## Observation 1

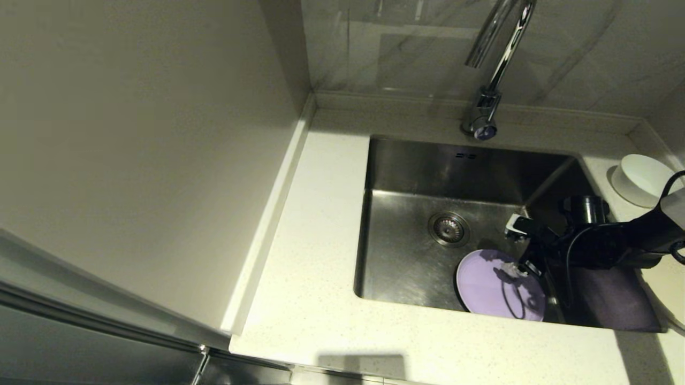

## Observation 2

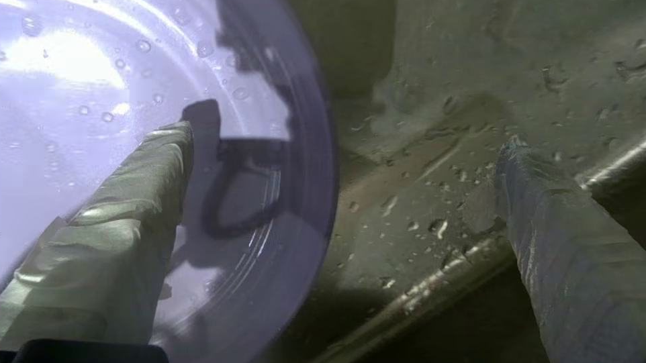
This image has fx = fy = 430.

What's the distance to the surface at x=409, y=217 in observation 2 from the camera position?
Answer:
Approx. 0.198 meters.
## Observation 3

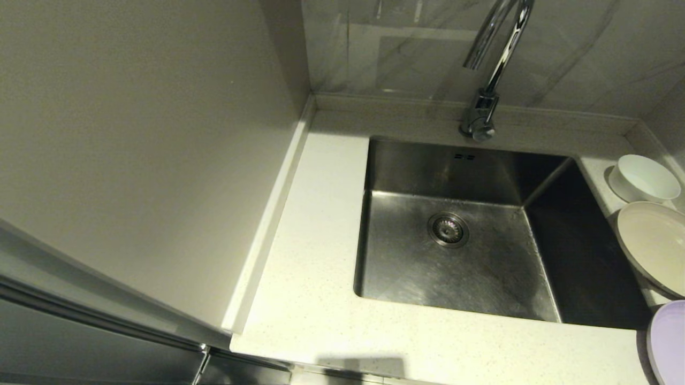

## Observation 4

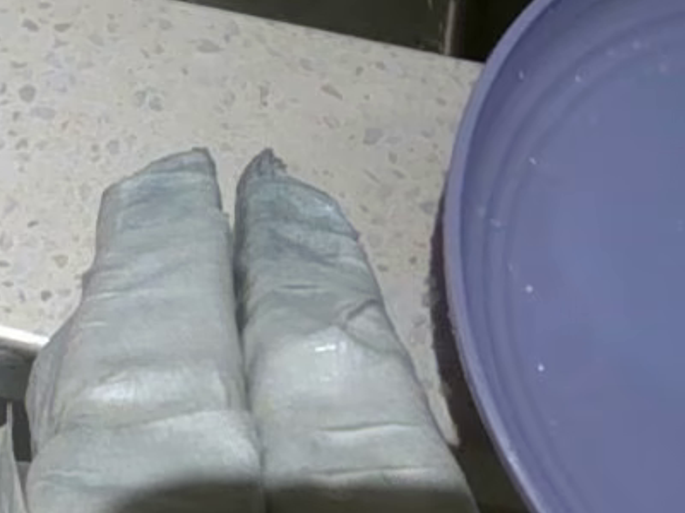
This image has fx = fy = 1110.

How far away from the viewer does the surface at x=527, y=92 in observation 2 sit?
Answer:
Approx. 0.191 meters.
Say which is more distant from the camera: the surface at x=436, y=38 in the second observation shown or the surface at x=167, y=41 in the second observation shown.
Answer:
The surface at x=436, y=38 in the second observation shown.
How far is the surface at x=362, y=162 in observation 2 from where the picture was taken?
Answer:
Approx. 0.184 meters.
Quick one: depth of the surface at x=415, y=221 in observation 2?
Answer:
Approx. 0.199 meters.
